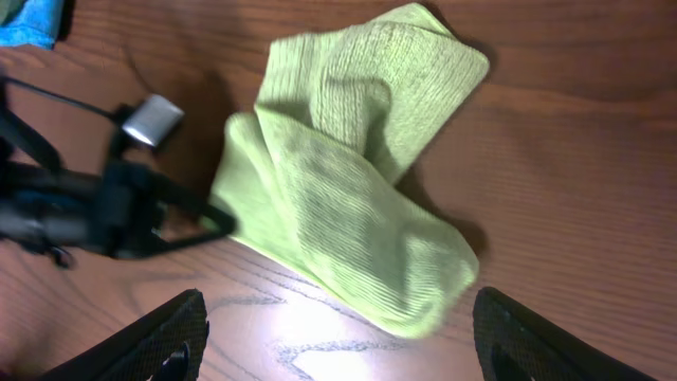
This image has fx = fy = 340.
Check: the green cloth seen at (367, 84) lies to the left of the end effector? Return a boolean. false
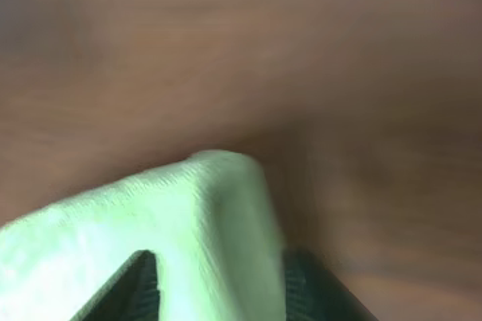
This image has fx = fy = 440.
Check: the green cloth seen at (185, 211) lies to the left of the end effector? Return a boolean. true
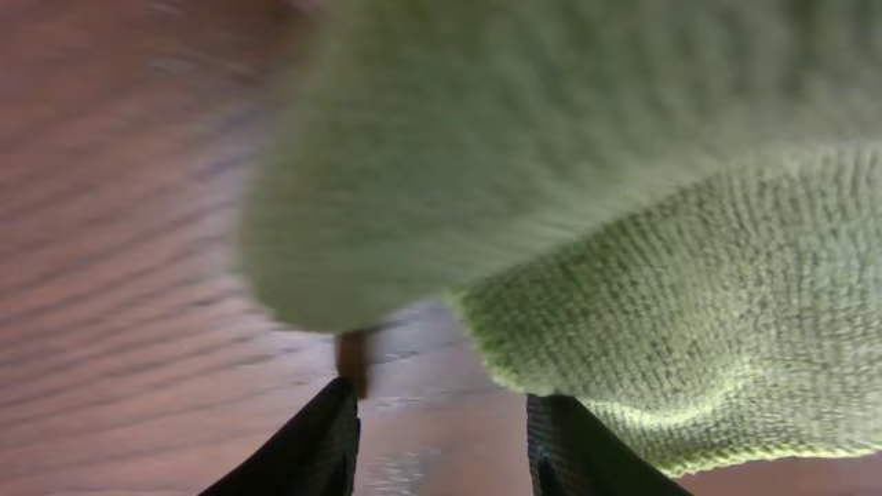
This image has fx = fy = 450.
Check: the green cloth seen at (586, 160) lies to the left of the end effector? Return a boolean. false
